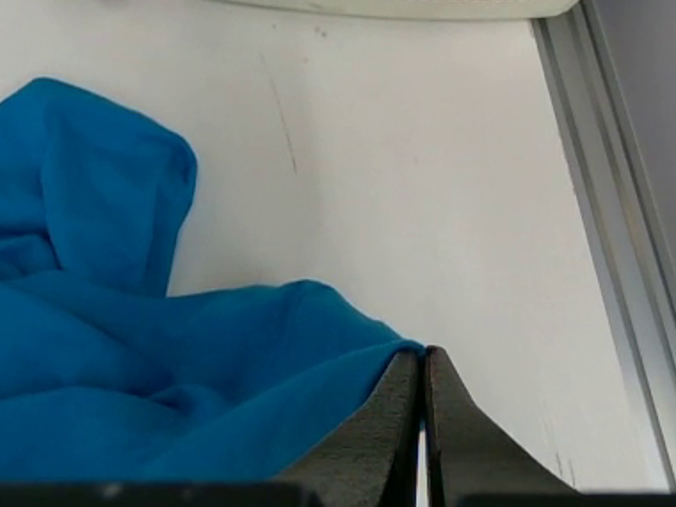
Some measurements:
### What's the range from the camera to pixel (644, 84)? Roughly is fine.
23 inches

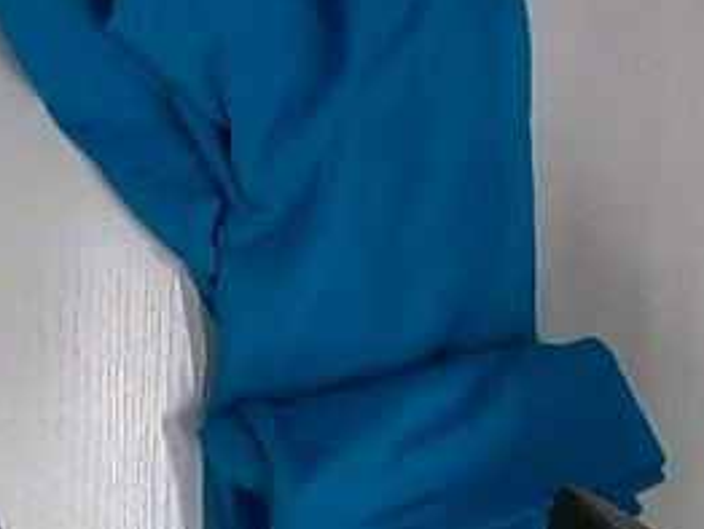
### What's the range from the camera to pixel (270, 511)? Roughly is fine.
12 inches

